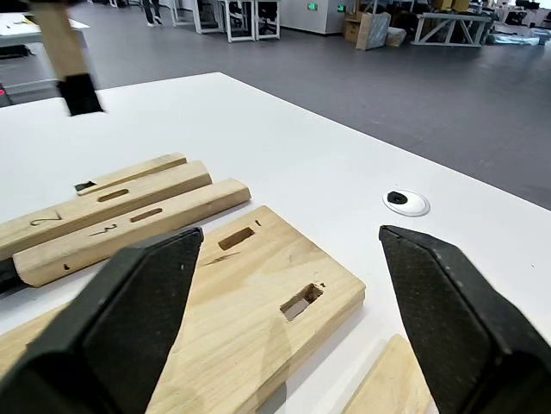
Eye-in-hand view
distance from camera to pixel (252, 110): 0.569 m.
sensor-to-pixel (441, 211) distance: 0.322 m.
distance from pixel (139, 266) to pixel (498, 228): 0.365 m.
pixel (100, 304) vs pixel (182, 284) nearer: Pixel (100, 304).
